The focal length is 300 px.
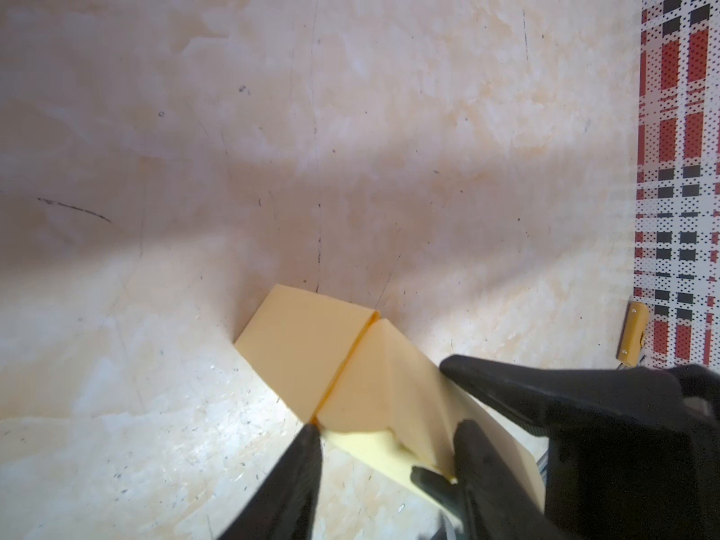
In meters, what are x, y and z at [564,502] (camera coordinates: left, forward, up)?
(-0.089, 0.124, -0.094)

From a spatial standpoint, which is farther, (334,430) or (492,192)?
(492,192)

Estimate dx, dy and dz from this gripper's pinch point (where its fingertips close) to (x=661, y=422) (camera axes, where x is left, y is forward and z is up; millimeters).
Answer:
(-94, 0, 1)

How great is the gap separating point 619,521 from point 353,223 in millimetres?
188

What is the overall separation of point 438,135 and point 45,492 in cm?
29.6

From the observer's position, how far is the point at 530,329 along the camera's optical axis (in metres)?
0.35

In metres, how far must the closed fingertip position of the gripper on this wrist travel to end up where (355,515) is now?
0.19

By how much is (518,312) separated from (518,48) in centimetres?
25.7

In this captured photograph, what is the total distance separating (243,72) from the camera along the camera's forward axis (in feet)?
0.56

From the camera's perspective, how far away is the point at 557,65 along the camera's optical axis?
1.071ft

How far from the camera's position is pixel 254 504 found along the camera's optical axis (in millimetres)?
66

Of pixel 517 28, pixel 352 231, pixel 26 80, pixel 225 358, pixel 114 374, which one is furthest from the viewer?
pixel 517 28

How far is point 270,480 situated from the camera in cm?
7.2

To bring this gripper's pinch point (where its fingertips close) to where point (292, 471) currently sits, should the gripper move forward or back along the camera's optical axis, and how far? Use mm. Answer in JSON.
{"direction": "back", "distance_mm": 20}

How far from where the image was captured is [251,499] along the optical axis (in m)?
0.07

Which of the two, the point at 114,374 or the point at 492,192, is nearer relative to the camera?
the point at 114,374

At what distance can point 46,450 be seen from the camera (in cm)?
14.7

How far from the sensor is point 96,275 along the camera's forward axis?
0.489 feet

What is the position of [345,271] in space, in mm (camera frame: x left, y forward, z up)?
(9, 213, -1)

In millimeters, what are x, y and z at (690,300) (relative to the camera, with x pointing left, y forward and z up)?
(-622, 514, -54)

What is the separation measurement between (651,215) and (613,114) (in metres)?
0.25

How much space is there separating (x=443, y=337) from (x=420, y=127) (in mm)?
168

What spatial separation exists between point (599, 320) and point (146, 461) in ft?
1.87

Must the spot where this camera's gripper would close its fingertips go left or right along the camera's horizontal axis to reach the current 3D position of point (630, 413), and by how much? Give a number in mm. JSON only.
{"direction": "right", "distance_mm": 86}

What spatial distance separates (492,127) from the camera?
0.28 metres

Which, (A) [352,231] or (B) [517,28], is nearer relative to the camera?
(A) [352,231]

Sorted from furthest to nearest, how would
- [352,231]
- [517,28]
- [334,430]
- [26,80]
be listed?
[517,28] > [352,231] > [26,80] > [334,430]
